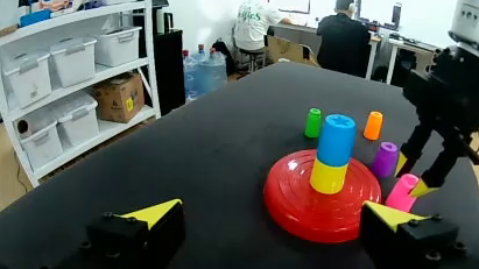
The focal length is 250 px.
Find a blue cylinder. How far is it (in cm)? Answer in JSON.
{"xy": [338, 129], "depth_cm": 28.1}
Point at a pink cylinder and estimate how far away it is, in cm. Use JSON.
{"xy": [398, 199], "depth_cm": 29.0}
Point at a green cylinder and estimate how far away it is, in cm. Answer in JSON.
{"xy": [312, 129], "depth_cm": 48.2}
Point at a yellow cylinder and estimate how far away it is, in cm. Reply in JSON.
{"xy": [328, 178], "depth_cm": 30.5}
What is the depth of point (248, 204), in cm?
32.0
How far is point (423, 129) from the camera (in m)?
0.273
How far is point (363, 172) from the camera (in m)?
0.355
